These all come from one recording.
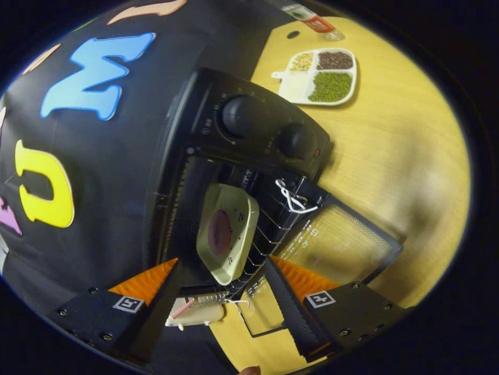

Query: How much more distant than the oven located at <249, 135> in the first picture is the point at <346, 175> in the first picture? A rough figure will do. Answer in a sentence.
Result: The depth of the point at <346, 175> in the first picture exceeds that of the oven located at <249, 135> in the first picture by 2 inches.
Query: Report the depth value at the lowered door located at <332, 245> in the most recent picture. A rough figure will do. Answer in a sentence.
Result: The depth at the lowered door located at <332, 245> in the most recent picture is 7 inches.
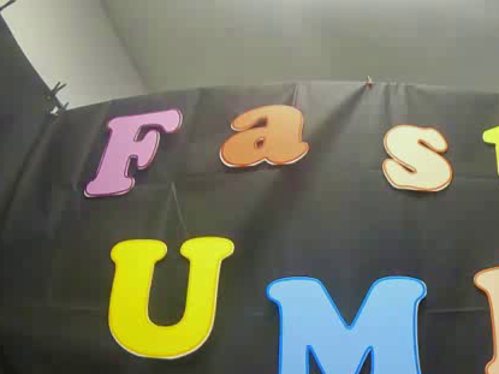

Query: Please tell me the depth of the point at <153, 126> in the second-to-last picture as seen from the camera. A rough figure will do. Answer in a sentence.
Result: Seen from the camera, the point at <153, 126> in the second-to-last picture lies at a depth of 16 inches.
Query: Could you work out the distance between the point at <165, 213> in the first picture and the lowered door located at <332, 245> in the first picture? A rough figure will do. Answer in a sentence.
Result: The point at <165, 213> in the first picture and the lowered door located at <332, 245> in the first picture are 7 inches apart.
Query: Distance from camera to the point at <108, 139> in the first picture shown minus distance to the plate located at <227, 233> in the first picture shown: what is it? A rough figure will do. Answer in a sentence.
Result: Compared with the plate located at <227, 233> in the first picture shown, the point at <108, 139> in the first picture shown is farther from the lens by 5 inches.
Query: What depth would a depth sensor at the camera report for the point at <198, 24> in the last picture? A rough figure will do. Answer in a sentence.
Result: The estimated depth of the point at <198, 24> in the last picture from the camera is 87 inches.
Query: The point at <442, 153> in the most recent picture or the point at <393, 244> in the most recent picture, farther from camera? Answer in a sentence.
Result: Of the point at <442, 153> in the most recent picture and the point at <393, 244> in the most recent picture, the camera is farther from the point at <442, 153> in the most recent picture.
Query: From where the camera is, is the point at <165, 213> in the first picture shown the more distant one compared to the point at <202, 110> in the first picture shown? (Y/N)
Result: Y
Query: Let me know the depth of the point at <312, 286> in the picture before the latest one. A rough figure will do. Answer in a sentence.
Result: The point at <312, 286> in the picture before the latest one lies at roughly 3 inches from the camera.
